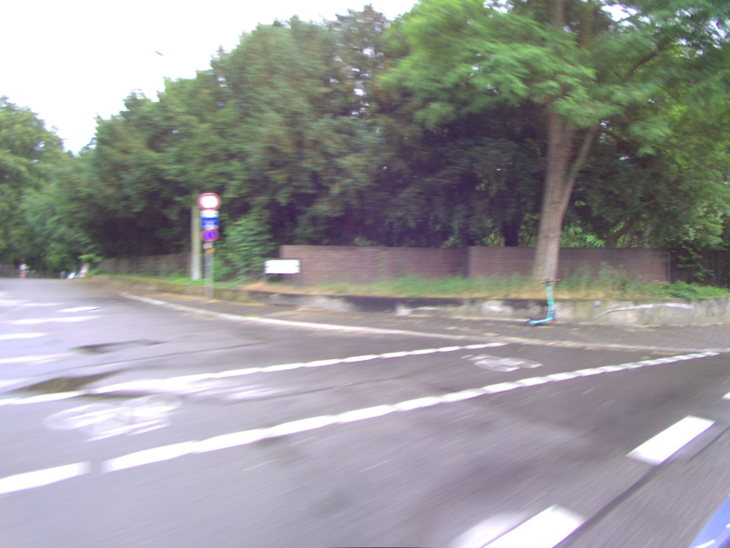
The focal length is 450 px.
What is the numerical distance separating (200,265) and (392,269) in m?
8.64

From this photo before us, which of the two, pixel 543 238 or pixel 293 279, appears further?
pixel 293 279

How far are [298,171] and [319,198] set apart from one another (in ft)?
3.67

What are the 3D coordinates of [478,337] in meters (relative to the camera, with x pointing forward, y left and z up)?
(10.15, -2.57, -1.38)

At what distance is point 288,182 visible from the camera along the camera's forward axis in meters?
15.1

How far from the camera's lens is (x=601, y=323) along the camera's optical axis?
42.5ft

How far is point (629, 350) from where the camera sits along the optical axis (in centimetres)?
913

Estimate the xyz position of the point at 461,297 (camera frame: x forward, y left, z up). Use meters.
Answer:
(12.95, -2.77, -0.65)

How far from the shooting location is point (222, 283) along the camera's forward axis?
700 inches

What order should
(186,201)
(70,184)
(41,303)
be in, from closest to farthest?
1. (41,303)
2. (186,201)
3. (70,184)

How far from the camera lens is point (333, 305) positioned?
550 inches

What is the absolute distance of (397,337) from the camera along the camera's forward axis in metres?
10.4

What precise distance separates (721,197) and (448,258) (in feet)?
28.6

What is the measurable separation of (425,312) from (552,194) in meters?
5.21

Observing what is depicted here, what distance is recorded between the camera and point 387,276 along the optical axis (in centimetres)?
1707

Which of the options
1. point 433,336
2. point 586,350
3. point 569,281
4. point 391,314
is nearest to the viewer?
point 586,350

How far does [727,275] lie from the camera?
1701 centimetres

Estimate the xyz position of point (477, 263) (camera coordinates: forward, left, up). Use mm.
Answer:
(16129, -4061, 359)

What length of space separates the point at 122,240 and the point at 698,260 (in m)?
35.9

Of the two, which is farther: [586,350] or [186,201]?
[186,201]

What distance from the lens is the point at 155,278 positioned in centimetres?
2357

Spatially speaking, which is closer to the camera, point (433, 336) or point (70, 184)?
point (433, 336)

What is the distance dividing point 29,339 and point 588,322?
1371 centimetres
